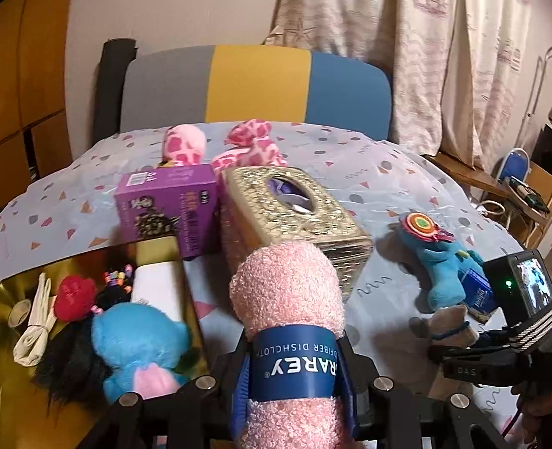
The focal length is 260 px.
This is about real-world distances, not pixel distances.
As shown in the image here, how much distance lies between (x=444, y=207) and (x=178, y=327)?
0.607 metres

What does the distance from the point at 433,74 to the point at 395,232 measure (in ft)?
3.402

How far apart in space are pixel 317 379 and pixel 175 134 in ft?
1.244

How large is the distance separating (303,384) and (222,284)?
22.5cm

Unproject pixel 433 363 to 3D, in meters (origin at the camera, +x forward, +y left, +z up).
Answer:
(0.218, -0.175, -0.148)

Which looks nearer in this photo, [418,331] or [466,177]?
[418,331]

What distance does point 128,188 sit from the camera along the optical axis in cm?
25.4

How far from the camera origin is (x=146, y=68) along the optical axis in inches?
32.77

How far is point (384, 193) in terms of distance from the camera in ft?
1.811

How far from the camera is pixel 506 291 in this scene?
13.2 centimetres

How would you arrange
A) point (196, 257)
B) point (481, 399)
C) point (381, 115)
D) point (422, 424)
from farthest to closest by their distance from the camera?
point (381, 115) → point (196, 257) → point (481, 399) → point (422, 424)

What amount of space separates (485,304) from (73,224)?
0.668 meters

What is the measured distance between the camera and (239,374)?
78 mm

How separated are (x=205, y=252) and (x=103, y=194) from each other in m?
0.292

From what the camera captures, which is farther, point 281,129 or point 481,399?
point 281,129

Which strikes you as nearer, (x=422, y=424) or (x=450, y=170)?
(x=422, y=424)

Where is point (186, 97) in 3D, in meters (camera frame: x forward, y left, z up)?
(0.883, 0.348, 0.501)

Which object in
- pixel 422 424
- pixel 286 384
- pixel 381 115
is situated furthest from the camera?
pixel 381 115

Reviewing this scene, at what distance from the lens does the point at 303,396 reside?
73 mm

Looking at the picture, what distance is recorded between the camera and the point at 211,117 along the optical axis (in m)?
0.917

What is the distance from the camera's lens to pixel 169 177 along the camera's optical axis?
281mm

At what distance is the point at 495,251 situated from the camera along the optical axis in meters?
0.450

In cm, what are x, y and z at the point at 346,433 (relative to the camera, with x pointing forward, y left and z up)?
(6.3, -2.3, -6.9)
